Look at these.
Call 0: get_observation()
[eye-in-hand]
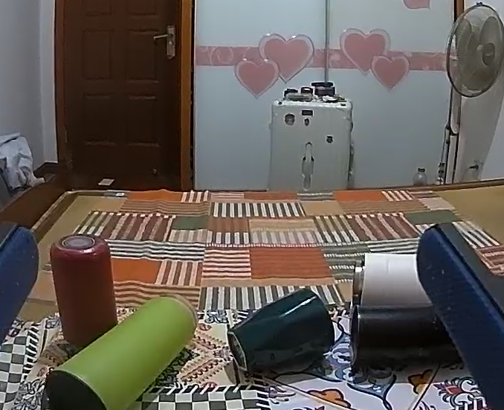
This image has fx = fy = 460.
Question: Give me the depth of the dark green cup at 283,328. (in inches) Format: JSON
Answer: {"estimate_in": 16.5}

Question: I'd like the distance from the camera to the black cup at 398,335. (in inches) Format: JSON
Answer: {"estimate_in": 16.1}

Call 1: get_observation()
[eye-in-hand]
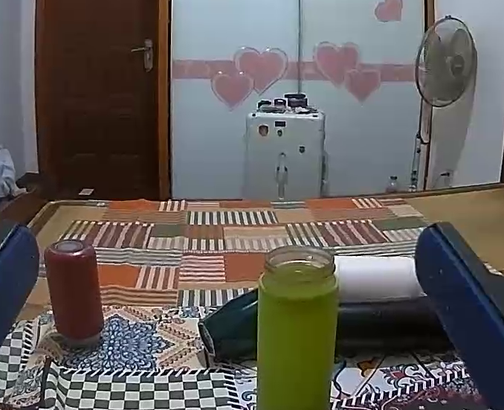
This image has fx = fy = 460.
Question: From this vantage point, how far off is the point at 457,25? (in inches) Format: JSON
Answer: {"estimate_in": 74.2}

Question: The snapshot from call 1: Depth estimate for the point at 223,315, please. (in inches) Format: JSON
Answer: {"estimate_in": 19.5}

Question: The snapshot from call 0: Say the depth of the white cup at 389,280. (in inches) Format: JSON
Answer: {"estimate_in": 18.6}

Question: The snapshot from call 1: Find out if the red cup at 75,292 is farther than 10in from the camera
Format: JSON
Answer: {"estimate": true}

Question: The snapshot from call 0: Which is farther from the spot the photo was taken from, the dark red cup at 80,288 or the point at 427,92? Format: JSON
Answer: {"estimate": "point at 427,92"}

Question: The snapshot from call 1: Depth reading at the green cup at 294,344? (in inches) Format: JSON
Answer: {"estimate_in": 13.1}

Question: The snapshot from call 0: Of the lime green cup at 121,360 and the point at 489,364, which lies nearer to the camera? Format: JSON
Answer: {"estimate": "point at 489,364"}

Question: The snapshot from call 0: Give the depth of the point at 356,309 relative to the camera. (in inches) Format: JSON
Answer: {"estimate_in": 17.9}

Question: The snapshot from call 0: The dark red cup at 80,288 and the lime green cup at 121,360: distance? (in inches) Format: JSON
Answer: {"estimate_in": 3.3}

